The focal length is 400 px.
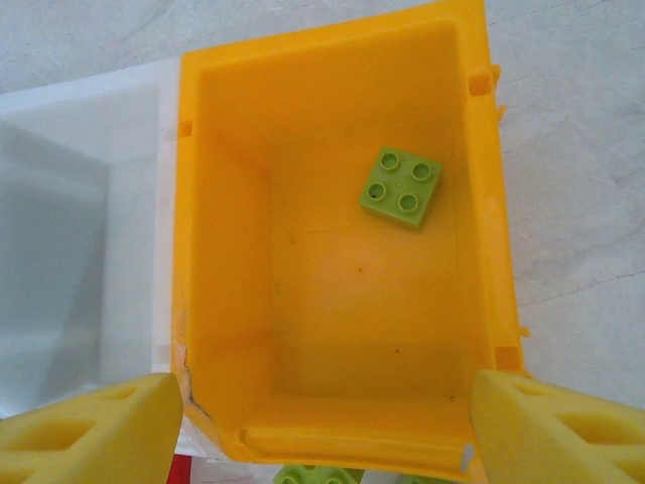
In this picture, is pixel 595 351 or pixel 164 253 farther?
pixel 595 351

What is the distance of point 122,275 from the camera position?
0.25 meters

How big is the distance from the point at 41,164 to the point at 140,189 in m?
0.06

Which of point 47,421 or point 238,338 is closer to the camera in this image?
point 47,421

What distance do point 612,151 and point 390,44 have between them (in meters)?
0.12

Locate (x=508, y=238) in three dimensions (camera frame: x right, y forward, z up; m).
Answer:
(0.059, 0.122, 0.002)

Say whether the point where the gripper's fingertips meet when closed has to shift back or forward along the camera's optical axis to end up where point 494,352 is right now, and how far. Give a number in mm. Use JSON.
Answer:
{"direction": "forward", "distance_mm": 27}

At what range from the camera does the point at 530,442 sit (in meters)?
0.07

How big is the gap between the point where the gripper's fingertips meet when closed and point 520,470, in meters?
0.04

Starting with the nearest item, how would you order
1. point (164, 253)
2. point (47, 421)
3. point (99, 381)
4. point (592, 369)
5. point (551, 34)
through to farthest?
point (47, 421) < point (164, 253) < point (592, 369) < point (551, 34) < point (99, 381)

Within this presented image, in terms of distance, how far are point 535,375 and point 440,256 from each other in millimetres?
70

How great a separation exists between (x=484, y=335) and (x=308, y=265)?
111mm

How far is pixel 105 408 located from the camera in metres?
0.07

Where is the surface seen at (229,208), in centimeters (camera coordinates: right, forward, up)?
(-4.0, 17.9, 1.6)

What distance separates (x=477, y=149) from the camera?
130mm

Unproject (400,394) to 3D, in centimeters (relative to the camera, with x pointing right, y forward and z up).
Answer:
(4.1, 19.6, -7.5)

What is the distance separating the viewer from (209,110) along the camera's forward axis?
167 mm

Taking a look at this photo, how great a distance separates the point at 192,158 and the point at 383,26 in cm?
8.8

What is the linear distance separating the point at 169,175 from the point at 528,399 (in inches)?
5.67

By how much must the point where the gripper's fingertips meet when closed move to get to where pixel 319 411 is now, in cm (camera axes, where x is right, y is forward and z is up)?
(0.0, 9.1, -4.3)

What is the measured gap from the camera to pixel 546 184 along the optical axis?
19.3cm

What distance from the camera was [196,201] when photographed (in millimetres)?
155

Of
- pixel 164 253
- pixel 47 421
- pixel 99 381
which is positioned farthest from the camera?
pixel 99 381

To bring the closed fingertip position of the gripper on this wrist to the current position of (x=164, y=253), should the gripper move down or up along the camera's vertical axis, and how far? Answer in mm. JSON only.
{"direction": "up", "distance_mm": 31}

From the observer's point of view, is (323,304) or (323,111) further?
(323,304)

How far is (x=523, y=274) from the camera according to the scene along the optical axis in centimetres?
19.1

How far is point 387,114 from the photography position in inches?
7.55
